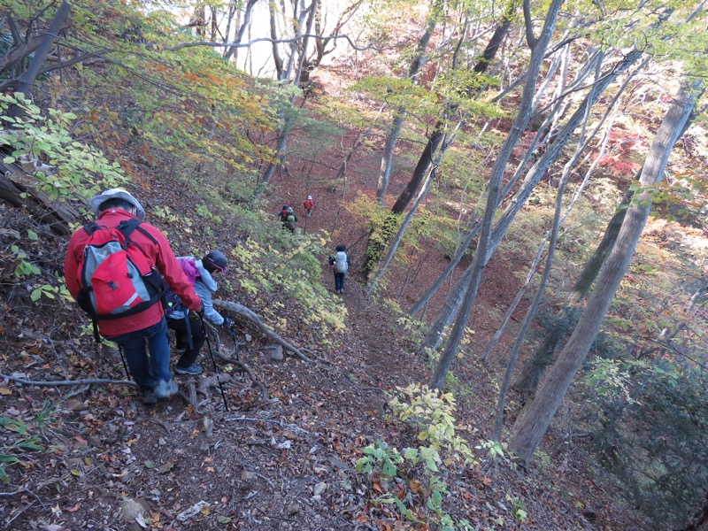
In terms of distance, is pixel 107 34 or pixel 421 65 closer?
pixel 107 34

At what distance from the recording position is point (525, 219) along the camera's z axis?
15516 millimetres

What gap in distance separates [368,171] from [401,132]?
28.0 ft

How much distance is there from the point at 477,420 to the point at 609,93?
13480 mm

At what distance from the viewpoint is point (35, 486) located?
2.26 m

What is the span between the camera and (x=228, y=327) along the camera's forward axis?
4832 millimetres

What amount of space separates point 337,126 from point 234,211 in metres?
7.26

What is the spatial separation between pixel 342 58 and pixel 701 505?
25.5m

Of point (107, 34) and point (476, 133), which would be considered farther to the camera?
point (476, 133)

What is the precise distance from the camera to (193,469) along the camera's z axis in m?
2.90

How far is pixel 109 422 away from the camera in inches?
117

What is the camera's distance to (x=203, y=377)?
388 centimetres

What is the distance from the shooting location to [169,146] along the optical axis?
5.90m

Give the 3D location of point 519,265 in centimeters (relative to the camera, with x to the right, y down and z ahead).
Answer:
(985, 3, 2247)

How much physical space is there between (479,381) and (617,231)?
581cm

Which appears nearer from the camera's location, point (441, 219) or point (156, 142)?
point (156, 142)

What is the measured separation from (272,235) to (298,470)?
6866 millimetres

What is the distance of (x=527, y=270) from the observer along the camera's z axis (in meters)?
19.9

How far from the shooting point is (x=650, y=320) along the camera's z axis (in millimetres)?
8789

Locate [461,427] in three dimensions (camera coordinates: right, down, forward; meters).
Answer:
(1.33, 2.00, 4.67)

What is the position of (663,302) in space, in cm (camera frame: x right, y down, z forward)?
(843, 100, 1032)

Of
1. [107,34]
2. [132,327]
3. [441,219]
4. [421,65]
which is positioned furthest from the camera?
[441,219]

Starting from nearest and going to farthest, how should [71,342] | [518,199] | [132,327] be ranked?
[132,327]
[71,342]
[518,199]
